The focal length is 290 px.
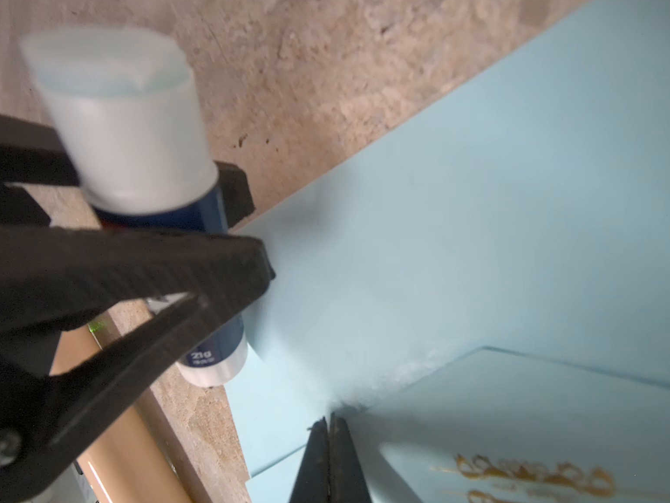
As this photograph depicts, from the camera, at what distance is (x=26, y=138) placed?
0.067 metres

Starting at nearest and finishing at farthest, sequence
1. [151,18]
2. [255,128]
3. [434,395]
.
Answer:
[434,395] < [255,128] < [151,18]

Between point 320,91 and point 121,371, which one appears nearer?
point 121,371

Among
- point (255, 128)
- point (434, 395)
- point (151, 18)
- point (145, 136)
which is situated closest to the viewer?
point (145, 136)

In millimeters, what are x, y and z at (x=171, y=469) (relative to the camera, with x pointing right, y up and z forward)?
(-97, -120, 164)

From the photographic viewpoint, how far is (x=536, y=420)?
64 mm

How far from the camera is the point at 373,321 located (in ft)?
0.275

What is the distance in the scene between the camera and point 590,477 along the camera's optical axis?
5.9 cm

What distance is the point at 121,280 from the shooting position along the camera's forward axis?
5.1cm

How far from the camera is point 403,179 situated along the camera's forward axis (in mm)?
76

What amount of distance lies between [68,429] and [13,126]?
0.216 ft

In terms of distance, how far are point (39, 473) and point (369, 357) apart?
0.081m

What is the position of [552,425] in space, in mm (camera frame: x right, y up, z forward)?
(47, -35, 62)

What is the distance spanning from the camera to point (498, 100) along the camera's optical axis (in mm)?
63

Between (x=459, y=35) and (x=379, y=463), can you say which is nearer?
(x=459, y=35)

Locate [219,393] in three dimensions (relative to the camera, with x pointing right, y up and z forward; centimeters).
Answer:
(-5.4, -6.2, 13.1)

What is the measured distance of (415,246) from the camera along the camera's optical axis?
7.6cm

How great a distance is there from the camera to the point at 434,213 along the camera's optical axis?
0.072 metres

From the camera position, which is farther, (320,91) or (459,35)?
(320,91)

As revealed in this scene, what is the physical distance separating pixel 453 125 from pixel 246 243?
0.052 metres

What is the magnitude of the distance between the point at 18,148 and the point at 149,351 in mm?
51
